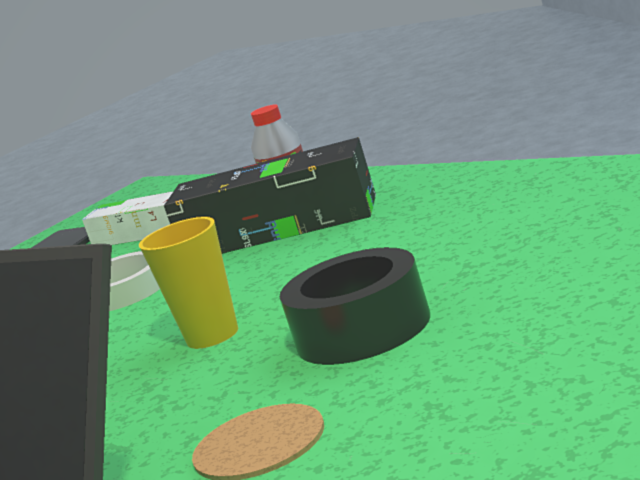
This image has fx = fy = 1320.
> How do the cup at pixel (193, 280) and the coaster at pixel (258, 442) compare, which is closer to the camera?
The coaster.
> How much is the distance from the box at pixel (280, 196) to the cup at pixel (193, 280) (mm)? No need to be exact.
250 mm.
> The coaster at pixel (258, 442) from the spot at (70, 280), distance (mm)? No need to be exact.
174 mm.
> Give me the depth of the spot at (223, 288). Use mm. No need to be exact.
1113 mm.
